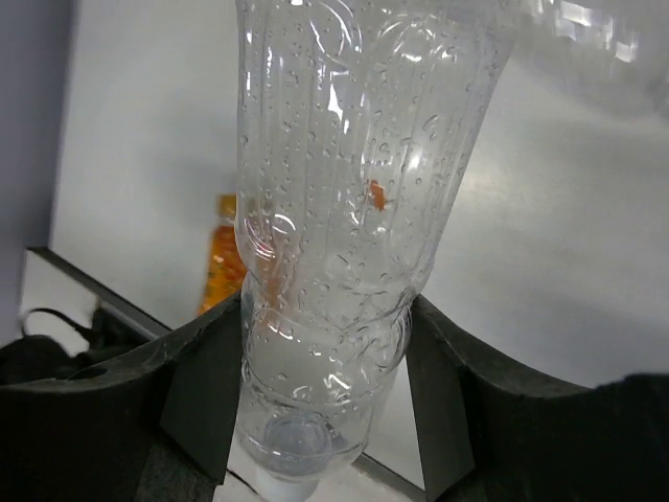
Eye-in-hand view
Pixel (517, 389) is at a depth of 6.3 cm.
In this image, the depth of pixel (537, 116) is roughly 27.7 cm.
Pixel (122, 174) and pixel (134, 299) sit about 15.8 cm from each other.
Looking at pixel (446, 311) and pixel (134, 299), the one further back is pixel (134, 299).
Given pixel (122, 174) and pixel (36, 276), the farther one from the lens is pixel (36, 276).
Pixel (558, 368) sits 27.5 cm from the camera.
